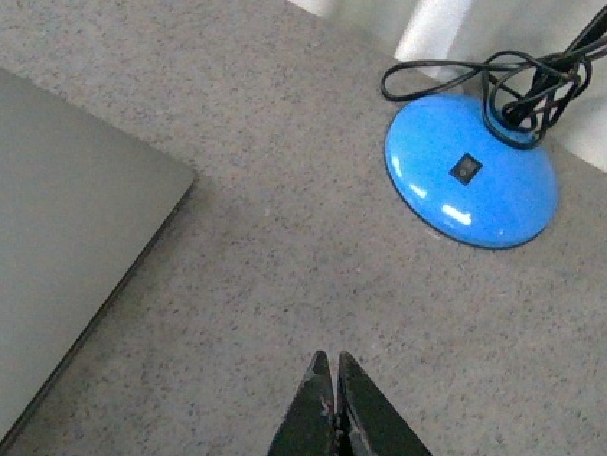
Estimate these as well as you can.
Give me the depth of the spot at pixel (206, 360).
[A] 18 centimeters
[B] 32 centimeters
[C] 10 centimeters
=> [B]
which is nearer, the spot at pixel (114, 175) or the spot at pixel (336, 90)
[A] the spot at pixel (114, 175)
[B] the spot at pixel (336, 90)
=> [A]
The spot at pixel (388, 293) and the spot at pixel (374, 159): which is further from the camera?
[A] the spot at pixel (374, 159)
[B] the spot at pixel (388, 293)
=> [A]
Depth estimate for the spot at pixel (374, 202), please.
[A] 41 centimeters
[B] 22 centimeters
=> [A]
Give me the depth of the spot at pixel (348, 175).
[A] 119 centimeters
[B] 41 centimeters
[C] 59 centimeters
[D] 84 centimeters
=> [B]
